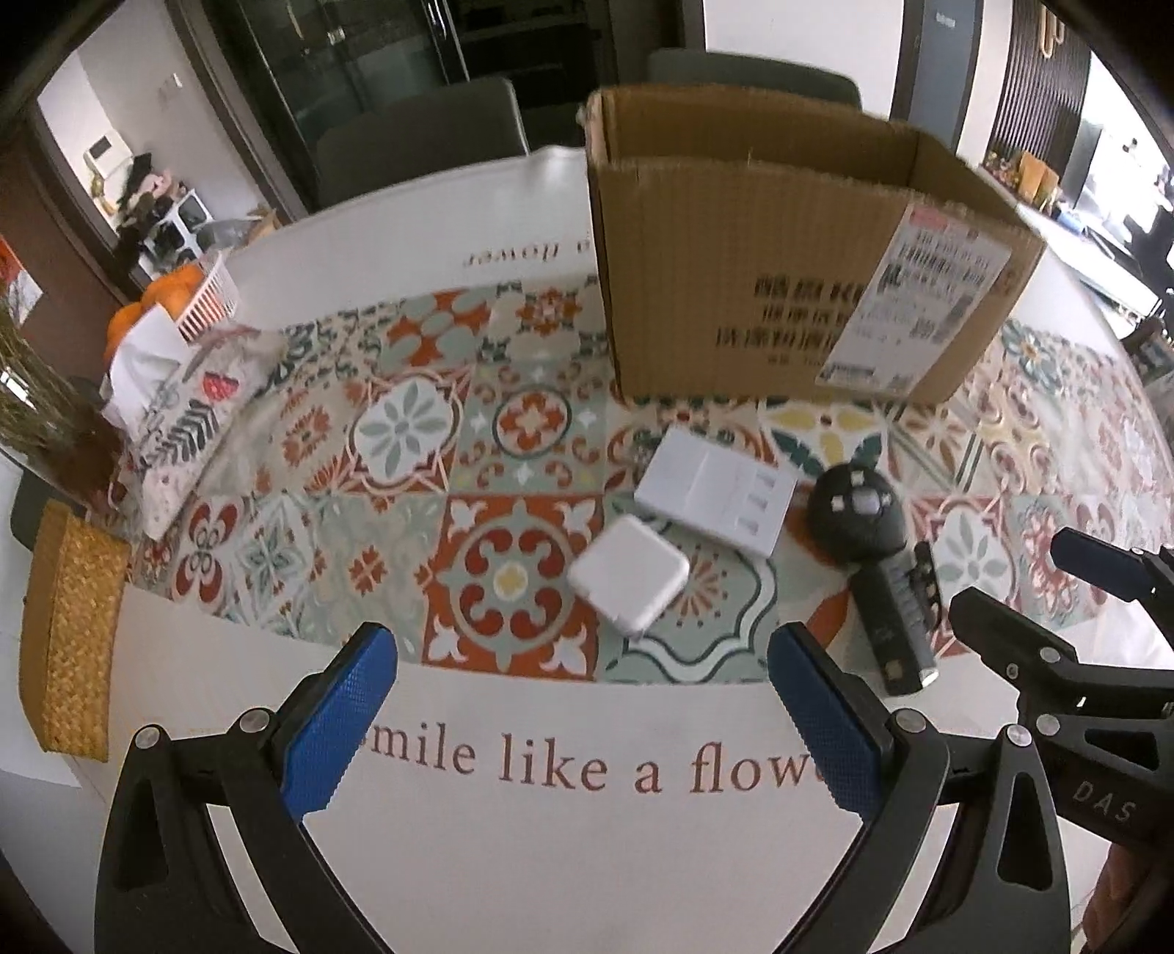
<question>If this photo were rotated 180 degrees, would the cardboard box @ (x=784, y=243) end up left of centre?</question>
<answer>yes</answer>
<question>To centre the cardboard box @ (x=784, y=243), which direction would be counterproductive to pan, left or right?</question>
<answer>left</answer>
